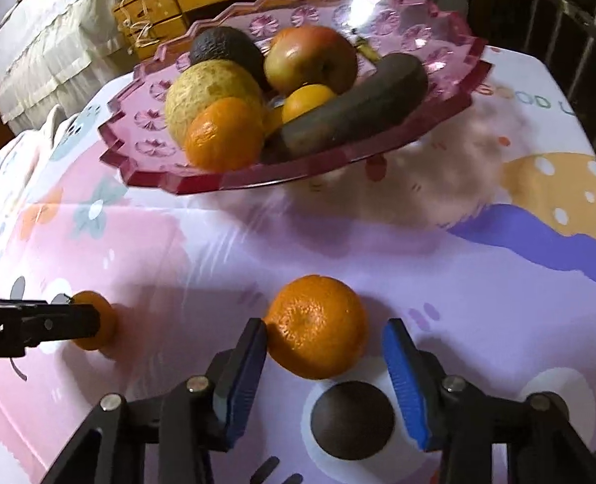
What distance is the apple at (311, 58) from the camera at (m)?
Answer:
0.174 metres
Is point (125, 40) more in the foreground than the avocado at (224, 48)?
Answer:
no
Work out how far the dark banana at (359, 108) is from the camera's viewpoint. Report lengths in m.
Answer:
0.134 metres
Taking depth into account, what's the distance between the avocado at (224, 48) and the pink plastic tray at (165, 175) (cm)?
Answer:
13.7 centimetres
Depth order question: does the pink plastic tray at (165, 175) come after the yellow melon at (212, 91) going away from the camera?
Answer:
no
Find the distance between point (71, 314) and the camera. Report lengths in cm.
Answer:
13.2 centimetres
